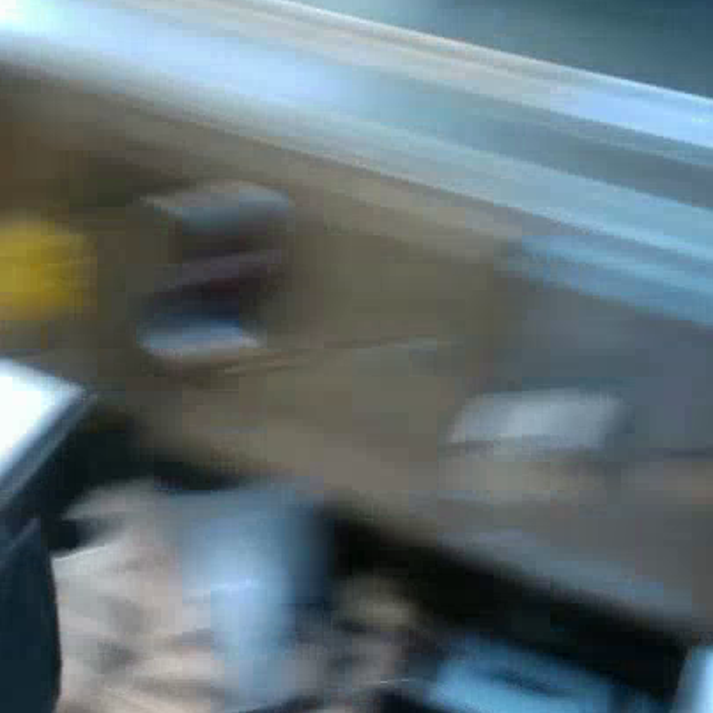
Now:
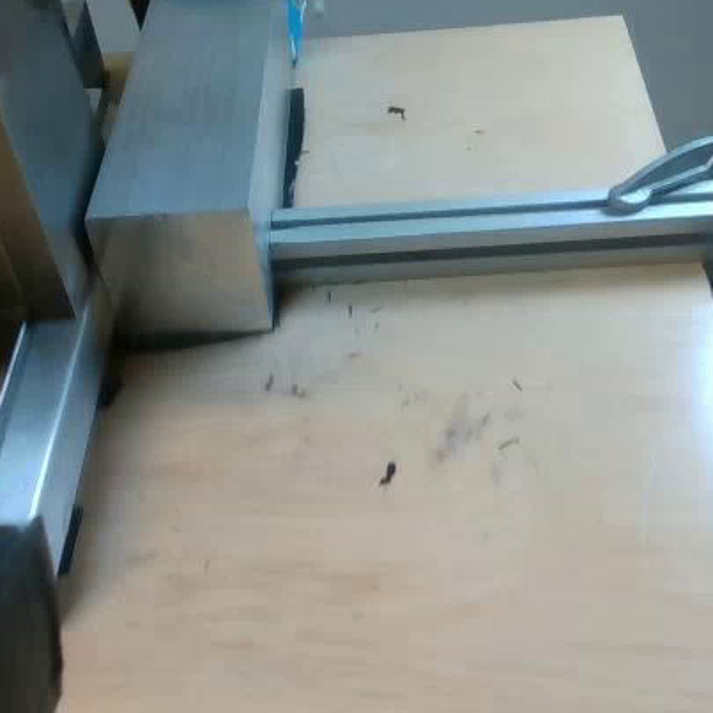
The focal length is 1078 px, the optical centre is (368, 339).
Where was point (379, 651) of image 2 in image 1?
out of view
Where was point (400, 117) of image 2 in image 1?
out of view
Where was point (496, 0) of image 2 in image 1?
out of view
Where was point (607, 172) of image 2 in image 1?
out of view
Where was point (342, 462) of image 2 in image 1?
out of view
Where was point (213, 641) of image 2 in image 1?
out of view
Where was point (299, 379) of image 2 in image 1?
out of view
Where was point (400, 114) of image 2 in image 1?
out of view
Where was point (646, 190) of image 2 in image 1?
out of view
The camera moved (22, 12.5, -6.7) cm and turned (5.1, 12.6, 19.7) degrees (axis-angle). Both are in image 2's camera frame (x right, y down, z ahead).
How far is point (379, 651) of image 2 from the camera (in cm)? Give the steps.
Same point in image 1: out of view, so can't triangulate
Estimated depth: about 41.5 cm
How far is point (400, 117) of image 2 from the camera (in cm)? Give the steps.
Same point in image 1: out of view, so can't triangulate
Estimated depth: about 69.1 cm
